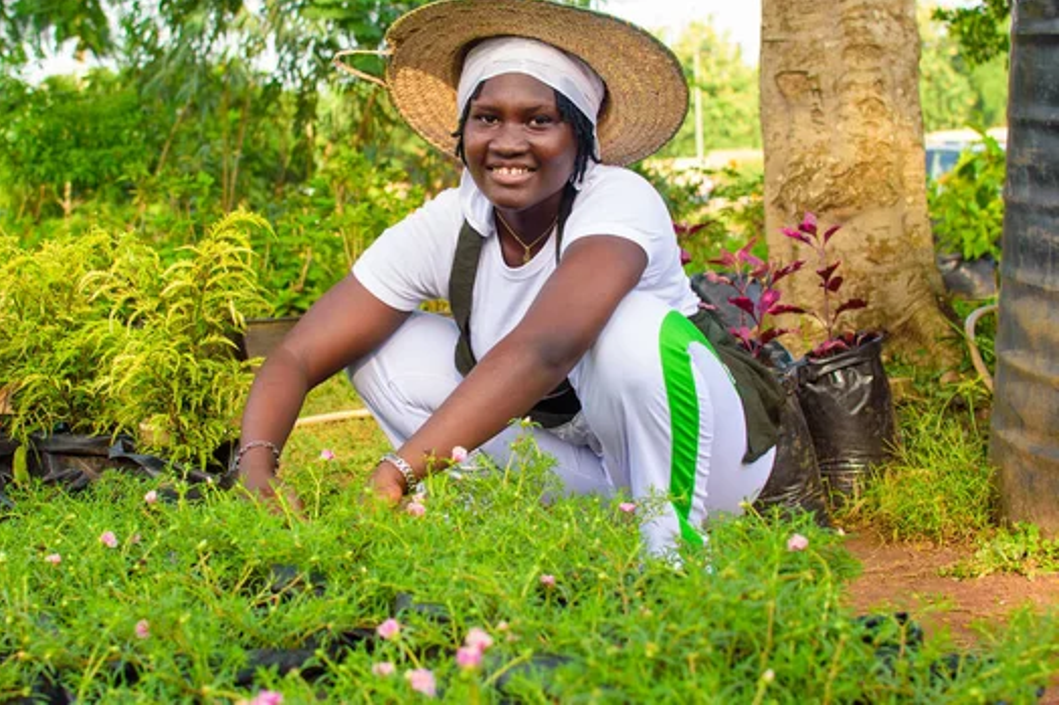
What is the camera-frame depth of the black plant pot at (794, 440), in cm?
330.5
